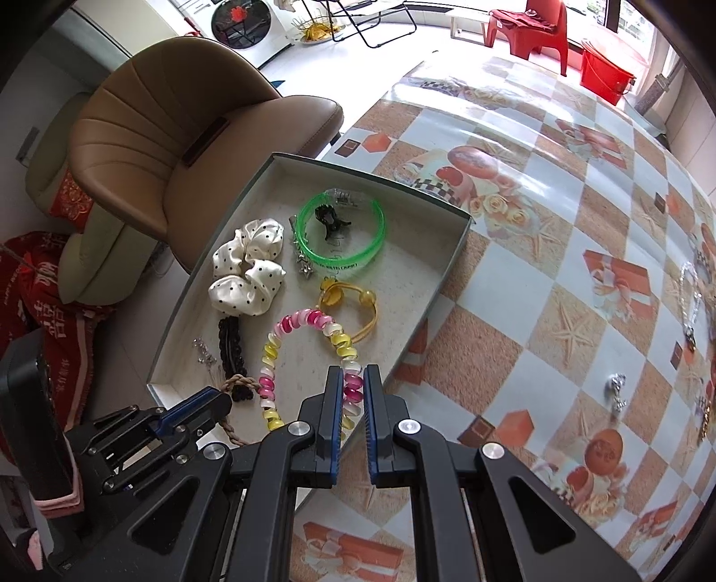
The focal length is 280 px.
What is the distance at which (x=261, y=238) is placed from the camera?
231mm

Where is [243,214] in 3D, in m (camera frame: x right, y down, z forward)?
(-0.113, -0.095, 0.262)

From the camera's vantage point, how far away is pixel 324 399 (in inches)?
3.73

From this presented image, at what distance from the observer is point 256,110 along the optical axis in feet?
1.777

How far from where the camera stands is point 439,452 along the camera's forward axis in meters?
0.067

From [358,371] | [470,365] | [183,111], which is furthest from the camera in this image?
[183,111]

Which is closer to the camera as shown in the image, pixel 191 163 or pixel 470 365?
pixel 470 365

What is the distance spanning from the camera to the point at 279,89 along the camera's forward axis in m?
1.277

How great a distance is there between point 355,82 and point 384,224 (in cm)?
142.1

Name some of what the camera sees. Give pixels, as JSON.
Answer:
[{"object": "silver charm", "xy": [617, 389]}, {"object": "bead string", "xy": [689, 286]}]

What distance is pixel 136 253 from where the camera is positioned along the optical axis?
3.184 ft

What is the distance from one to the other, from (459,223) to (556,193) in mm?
124

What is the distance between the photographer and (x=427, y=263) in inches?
8.47

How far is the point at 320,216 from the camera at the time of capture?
225 mm

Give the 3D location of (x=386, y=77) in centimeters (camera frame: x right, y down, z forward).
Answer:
(18.5, -117.8, 105.2)

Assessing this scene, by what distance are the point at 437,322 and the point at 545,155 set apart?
21.9cm

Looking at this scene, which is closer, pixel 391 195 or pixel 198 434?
pixel 198 434

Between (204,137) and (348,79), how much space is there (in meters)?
1.022
